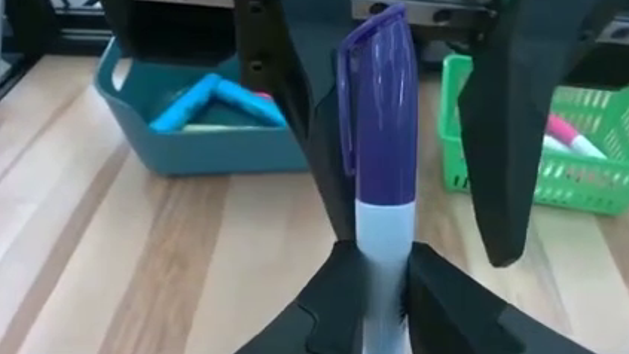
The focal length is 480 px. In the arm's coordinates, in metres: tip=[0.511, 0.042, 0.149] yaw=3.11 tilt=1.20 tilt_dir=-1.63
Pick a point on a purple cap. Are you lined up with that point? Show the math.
Purple cap: pixel (378, 100)
Spot straight below the gripper: (384, 258)
Error right in the image ~ -0.005 m
Error up in the image ~ 0.008 m
Image right, in the arm's axes = (cos(yaw), sin(yaw)) = (cos(3.11), sin(3.11)) = (-1.000, 0.032)
Image up, in the arm's axes = (-sin(yaw), cos(yaw)) = (-0.032, -1.000)
Move = error right * image right + error up * image up = -0.005 * (-1.000, 0.032) + 0.008 * (-0.032, -1.000) = (0.005, -0.008) m
Goal = tip + move = (0.511, 0.042) + (0.005, -0.008) = (0.516, 0.034) m
Length of the move = sqrt(0.005**2 + (-0.008)**2) = 0.009 m
Lined up (within 0.02 m)? 0.009 < 0.02, so yes
